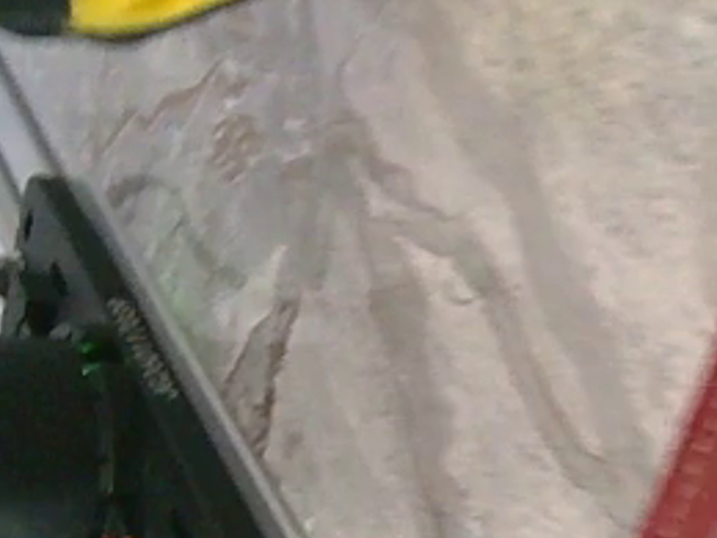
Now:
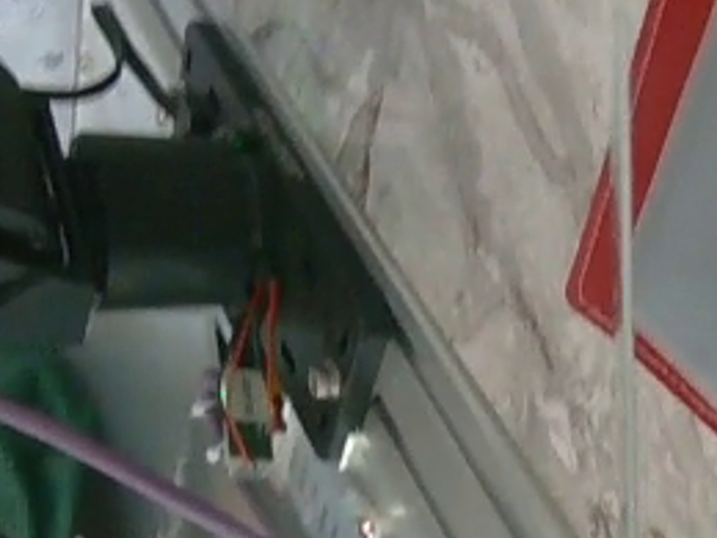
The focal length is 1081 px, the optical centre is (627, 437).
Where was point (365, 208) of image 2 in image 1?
[264, 455]
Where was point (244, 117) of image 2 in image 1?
[97, 308]
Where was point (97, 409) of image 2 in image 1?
out of view
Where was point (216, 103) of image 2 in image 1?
[61, 285]
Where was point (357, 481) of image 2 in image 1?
out of view
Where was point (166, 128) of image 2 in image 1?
out of view
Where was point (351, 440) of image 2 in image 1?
out of view
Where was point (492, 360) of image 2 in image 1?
out of view
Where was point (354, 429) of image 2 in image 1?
out of view
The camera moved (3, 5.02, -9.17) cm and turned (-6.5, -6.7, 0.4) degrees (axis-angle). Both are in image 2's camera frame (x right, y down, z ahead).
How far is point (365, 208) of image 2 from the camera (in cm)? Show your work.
Match in image 1: (264, 455)
Lens distortion: small
Corrected for the turn = (264, 455) rotated by (6.5, 6.7, -0.4) degrees = (399, 335)
Parallax in y = 335 − 208 = 127 px
Pixels from centre = 335 − 437 = -102 px
Depth = (focal length × move down − pixels from centre × move ahead) / parallax = (1081 × 5.02 − (-102) × (-9.17)) / 127 = (5426.62 − 935.34) / 127 = 4491.28 / 127 = 35.4 cm
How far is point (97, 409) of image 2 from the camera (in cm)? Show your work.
Match in image 1: out of view, so can't triangulate
Depth ≈ 67.7 cm
